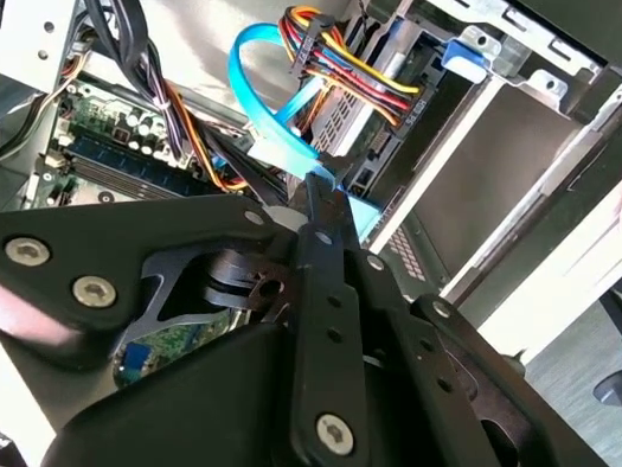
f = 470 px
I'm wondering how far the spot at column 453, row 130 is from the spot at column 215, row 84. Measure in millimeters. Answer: I'd say 193 millimeters.
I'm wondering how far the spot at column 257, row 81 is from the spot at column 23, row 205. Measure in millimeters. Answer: I'd say 211 millimeters.
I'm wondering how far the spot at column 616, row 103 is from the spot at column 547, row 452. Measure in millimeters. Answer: I'd say 156 millimeters.
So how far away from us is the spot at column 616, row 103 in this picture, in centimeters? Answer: I'd say 19.0 centimeters.
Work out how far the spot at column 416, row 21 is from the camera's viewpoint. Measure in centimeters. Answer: About 19.6 centimeters.
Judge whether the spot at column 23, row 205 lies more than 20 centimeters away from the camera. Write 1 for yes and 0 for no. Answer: 1
